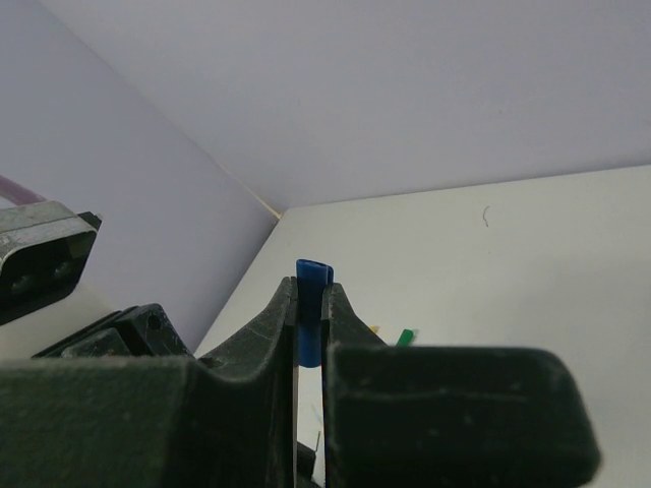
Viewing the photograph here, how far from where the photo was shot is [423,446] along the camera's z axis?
1.16 inches

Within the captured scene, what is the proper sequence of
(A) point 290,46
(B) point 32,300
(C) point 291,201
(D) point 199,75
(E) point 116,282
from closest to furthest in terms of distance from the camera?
(B) point 32,300
(A) point 290,46
(D) point 199,75
(E) point 116,282
(C) point 291,201

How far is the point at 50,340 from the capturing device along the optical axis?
17.2 cm

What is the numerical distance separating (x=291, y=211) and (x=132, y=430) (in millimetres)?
829

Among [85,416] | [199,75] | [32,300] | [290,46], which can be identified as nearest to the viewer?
[85,416]

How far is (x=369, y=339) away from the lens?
0.294 ft

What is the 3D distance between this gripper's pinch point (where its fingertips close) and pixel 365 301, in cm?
39.9

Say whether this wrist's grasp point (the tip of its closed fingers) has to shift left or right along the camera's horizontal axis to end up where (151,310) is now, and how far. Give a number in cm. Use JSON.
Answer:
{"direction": "left", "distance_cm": 8.7}

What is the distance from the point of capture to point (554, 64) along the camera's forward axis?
1.207ft

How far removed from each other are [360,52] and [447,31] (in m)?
0.105

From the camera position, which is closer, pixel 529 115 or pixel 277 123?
pixel 529 115

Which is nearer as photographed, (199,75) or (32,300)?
(32,300)

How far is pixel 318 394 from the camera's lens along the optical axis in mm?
487

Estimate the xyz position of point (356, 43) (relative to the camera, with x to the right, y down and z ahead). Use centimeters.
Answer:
(2.6, -22.2, 44.7)

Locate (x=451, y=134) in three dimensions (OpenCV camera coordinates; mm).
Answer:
(147, -132, 496)

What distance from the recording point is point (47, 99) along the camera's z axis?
644mm

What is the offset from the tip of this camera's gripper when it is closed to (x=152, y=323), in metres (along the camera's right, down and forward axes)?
(-0.085, 0.023, 0.044)

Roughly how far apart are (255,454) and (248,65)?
574 mm

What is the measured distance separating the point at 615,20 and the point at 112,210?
0.743m

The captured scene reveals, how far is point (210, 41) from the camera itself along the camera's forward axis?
548 millimetres

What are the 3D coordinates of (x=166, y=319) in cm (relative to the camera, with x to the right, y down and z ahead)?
(-8.5, 4.0, 20.3)

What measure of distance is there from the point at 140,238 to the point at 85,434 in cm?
78.7

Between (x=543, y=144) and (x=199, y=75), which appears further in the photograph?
(x=199, y=75)

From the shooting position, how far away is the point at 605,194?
412 mm

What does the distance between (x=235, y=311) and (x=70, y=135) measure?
41.1 cm

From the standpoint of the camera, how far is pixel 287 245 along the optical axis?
776mm

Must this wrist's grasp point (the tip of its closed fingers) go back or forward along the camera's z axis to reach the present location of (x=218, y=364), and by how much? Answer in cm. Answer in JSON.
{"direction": "back", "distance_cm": 7.7}
